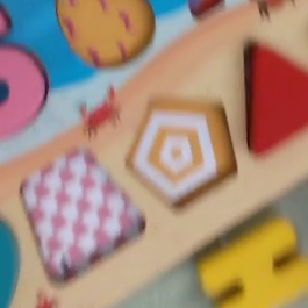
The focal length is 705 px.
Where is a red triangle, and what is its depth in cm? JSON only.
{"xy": [282, 96], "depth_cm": 23.1}
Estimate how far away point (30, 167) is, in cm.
22.4
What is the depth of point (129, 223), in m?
0.227
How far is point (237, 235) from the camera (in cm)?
23.4
